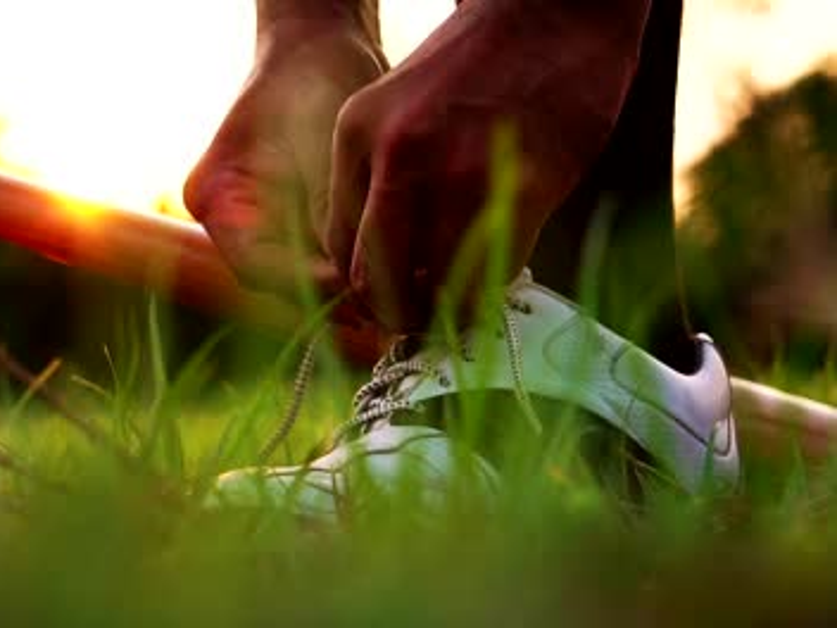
What's the camera depth reading for the white sneaker at (521, 372)?
141 centimeters
How much distance separates the camera from the spot at pixel (491, 20)?
132 centimeters
Along the viewing direction, how far away is the spot at pixel (507, 13)?
132 centimeters
What's the straight distance from the spot at pixel (417, 407) over to the white sneaker at (521, 372)?
6 centimeters
Camera-to-spot at pixel (481, 186) range?
127 centimeters
camera to the spot at pixel (417, 407) distance pls
142 centimeters
